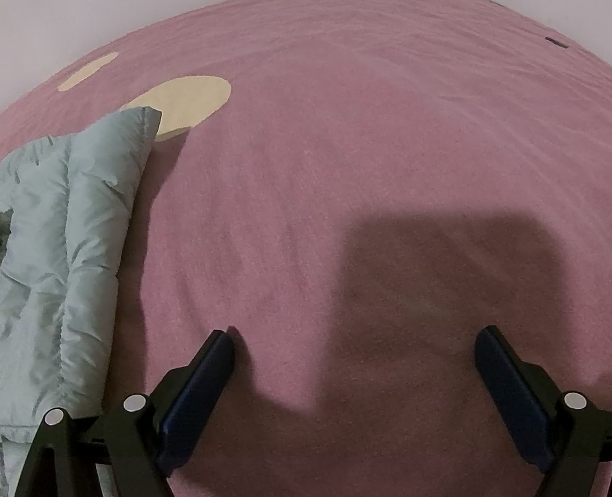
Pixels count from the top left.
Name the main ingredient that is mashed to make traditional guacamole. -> Avocado
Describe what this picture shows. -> A gripper with two dark fingers is held over a broad pink cloth with pale yellow spots, with a grey quilted item lying on the left and a shadow falling across the cloth.
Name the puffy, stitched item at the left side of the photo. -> It looks like part of a quilted, padded jacket or similar puffy item.
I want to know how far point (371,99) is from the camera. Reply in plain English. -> In this image, the depth of point (371,99) is roughly 20.0 centimetres.
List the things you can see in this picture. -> There is a pink cloth with pale yellow spots, a puffy grey quilted item, a small dark object, a pale wall and two dark gripper fingers.
